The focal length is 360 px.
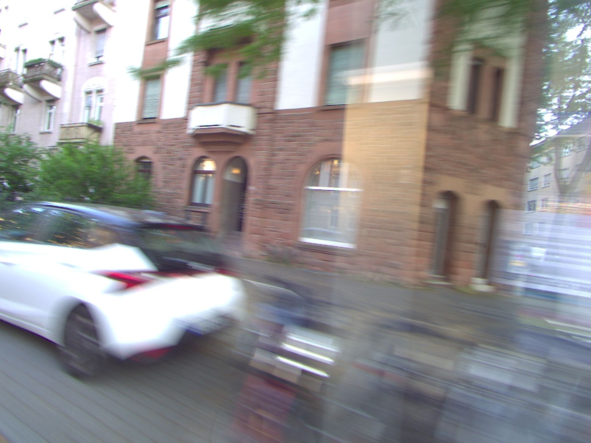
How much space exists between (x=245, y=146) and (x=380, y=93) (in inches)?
506

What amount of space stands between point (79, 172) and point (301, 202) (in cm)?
720

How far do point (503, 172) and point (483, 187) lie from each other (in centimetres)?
106

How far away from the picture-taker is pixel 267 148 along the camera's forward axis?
1337cm

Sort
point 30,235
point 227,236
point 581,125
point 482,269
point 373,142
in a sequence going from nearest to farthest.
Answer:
point 373,142 → point 581,125 → point 30,235 → point 482,269 → point 227,236

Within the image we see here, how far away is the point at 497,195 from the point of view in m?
12.3

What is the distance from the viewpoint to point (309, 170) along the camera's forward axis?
12557mm

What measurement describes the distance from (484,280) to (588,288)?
12.6 meters

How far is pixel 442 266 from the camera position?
12.0 metres

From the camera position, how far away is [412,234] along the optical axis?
1059 cm

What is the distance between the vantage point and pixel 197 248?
4.36 m

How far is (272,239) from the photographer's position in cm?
1302

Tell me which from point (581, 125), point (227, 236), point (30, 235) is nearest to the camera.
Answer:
point (581, 125)

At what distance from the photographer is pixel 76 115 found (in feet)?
65.5

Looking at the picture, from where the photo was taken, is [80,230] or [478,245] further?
[478,245]

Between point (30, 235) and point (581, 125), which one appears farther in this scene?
point (30, 235)

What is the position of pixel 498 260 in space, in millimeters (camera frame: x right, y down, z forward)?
(6825, 1284, 12471)

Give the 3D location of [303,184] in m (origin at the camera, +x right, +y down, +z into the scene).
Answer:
(0.27, -1.24, 12.61)

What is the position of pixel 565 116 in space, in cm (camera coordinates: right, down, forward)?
(111, -42, 154)

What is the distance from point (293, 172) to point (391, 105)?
11.4 metres

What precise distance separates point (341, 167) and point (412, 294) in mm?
4981

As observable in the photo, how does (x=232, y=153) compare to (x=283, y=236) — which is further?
(x=232, y=153)

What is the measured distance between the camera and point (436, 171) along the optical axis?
36.3ft
